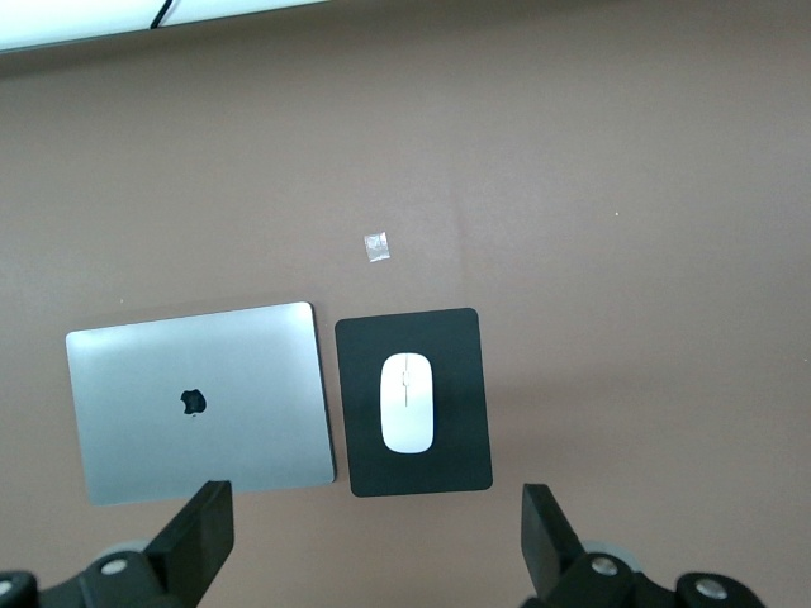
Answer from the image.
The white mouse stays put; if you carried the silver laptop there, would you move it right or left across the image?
right

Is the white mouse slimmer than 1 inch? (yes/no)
no

